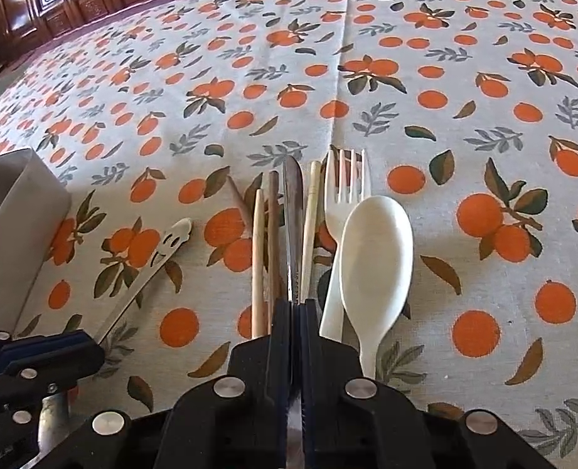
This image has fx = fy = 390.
I'd like to know the distance between the plain steel spoon at column 293, row 202 and the white plastic fork at column 346, row 183.
A) 5 cm
B) 8 cm
C) 12 cm
D) 3 cm
D
I'd like to know the distance between the white plastic spoon at column 374, row 258 and the surface at column 497, row 326.
A) 3 cm
B) 6 cm
B
I'd like to know the distance between the surface at column 545, row 0 and the surface at column 496, row 194.
A) 15 cm
B) 7 cm
C) 32 cm
C
I'd like to know the distance between the surface at column 406, row 235 and the surface at column 507, row 404.
A) 15 cm
B) 8 cm
C) 28 cm
D) 51 cm
B
